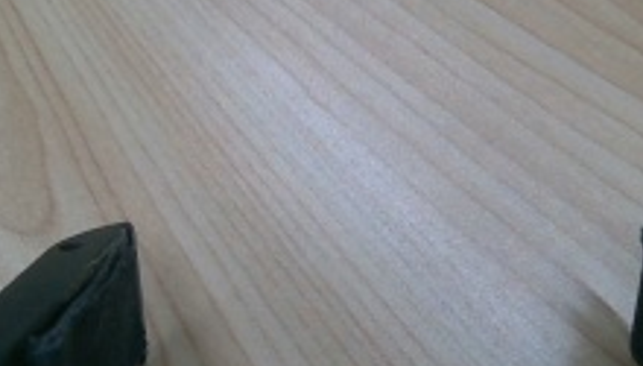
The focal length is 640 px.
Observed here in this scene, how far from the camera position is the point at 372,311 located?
0.343ft

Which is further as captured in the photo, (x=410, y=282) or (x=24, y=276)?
(x=410, y=282)

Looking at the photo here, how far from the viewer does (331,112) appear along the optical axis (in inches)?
4.94

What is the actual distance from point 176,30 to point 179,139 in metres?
0.03

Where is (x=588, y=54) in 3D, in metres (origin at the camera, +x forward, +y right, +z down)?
(0.133, 0.056, -0.027)

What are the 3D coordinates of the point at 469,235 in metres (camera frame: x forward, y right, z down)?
(0.112, 0.026, 0.009)

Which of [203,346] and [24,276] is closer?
[24,276]

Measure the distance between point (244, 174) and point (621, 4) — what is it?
3.61 inches

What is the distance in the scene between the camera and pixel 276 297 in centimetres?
10.6

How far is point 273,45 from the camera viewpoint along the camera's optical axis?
13.5 cm

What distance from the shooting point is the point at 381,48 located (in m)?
0.13

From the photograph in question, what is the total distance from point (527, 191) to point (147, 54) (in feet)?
0.27

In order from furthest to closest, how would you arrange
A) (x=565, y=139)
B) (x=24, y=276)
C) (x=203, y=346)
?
(x=565, y=139) > (x=203, y=346) > (x=24, y=276)

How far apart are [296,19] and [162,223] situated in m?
0.06

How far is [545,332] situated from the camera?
0.337 feet

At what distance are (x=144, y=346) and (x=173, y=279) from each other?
1.2 centimetres

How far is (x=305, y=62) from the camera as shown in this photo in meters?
0.13

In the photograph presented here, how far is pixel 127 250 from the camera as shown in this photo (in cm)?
8.1

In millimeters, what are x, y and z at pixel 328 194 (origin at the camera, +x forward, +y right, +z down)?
(116, 1, 2)

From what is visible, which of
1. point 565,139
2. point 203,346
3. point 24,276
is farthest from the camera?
point 565,139

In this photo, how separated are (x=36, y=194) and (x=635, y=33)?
126 millimetres

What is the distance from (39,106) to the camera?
0.13 metres

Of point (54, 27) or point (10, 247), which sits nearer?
point (10, 247)
